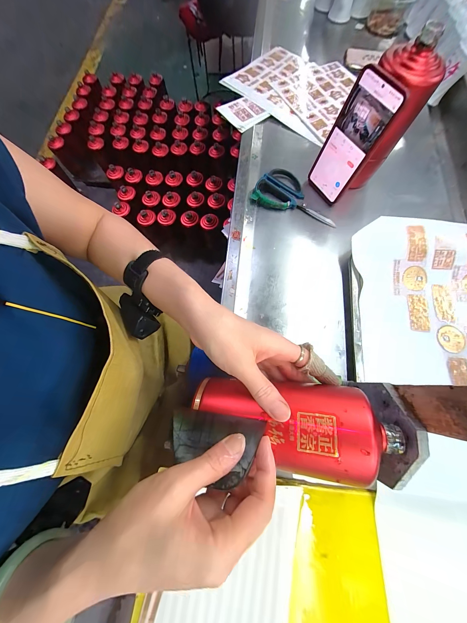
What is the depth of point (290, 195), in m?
0.421
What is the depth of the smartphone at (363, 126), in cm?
36.6
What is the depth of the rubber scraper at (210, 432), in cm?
20.1
